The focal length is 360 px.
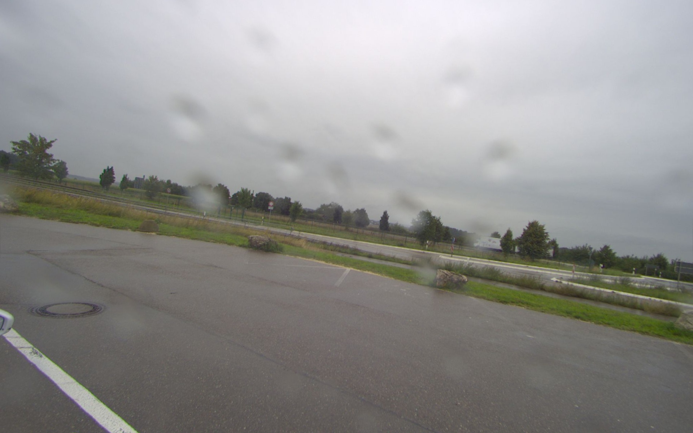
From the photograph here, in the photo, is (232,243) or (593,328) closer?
(593,328)

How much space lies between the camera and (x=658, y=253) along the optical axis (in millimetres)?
73810

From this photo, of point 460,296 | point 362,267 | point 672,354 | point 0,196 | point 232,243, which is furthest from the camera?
point 0,196

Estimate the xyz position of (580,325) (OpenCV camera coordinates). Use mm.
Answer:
(4808, 1971, 7374)

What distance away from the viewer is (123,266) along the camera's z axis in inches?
290

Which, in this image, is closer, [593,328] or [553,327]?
[553,327]

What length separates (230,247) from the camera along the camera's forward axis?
40.8ft

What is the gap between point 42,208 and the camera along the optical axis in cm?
1452

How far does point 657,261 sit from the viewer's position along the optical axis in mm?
73113

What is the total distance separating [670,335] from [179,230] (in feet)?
51.6

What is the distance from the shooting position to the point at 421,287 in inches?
371

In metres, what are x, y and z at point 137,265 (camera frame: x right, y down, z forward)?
(-4.50, 0.80, 7.62)

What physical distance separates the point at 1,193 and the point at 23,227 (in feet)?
24.3

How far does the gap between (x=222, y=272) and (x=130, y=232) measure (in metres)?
6.99

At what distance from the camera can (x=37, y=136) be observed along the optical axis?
170ft

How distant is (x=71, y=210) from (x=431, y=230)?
3714cm

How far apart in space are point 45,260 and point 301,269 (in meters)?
5.49

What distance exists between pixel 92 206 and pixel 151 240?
6.55m

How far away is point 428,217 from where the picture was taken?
4507 centimetres

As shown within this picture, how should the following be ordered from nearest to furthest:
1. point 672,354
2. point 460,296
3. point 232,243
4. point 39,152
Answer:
1. point 672,354
2. point 460,296
3. point 232,243
4. point 39,152

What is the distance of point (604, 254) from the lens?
7939 centimetres

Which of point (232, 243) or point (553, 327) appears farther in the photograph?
point (232, 243)

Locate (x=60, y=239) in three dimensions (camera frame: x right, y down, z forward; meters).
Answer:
(-7.73, 0.33, 9.55)
